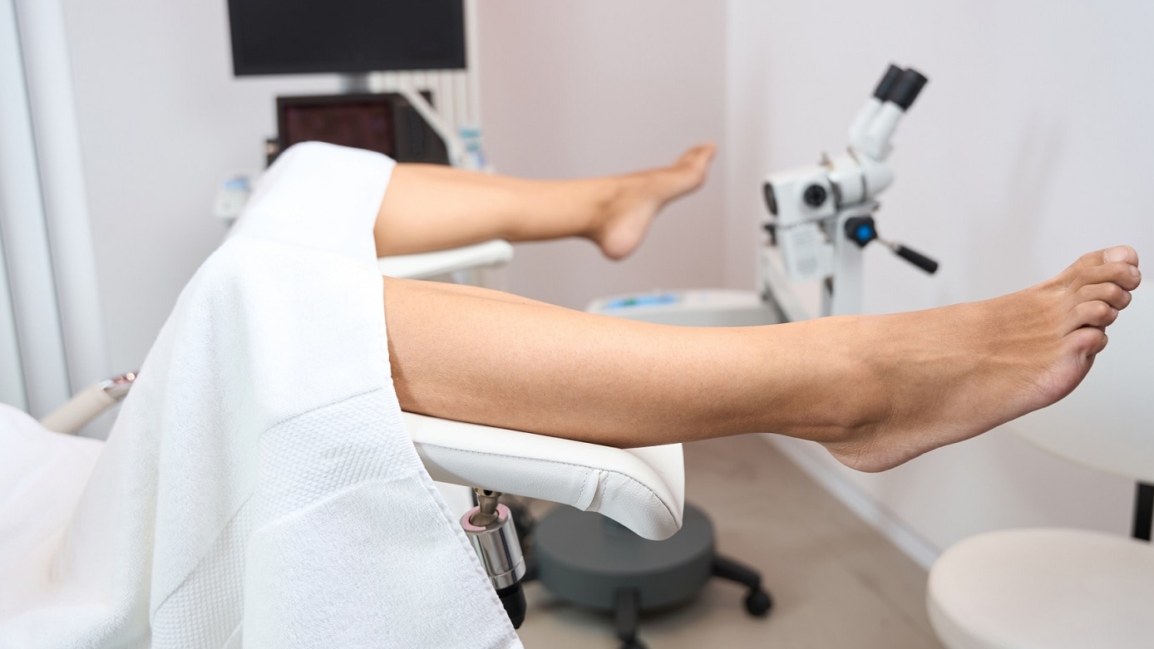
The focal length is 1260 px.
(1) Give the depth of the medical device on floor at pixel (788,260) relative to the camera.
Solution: 69.3in.
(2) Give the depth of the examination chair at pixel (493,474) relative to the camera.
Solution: 36.2in.
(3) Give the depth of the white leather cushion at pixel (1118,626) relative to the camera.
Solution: 47.5in.
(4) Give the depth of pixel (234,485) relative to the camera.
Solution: 37.0in.
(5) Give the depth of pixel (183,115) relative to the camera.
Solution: 103.2in.
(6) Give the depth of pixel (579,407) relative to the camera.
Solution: 39.6in.
